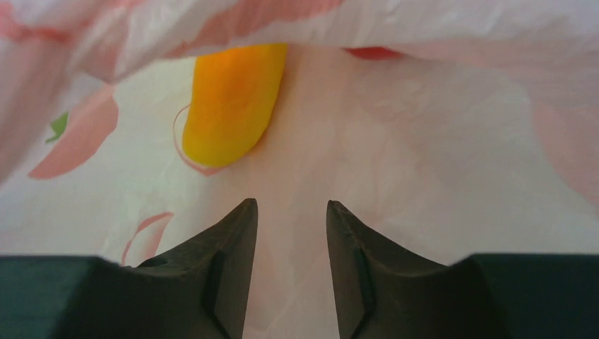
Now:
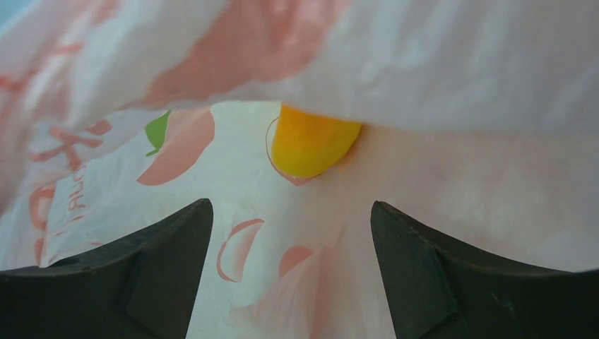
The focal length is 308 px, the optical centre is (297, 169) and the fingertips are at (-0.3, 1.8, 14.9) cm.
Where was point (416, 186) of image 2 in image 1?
[319, 172]
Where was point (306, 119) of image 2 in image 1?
[223, 104]
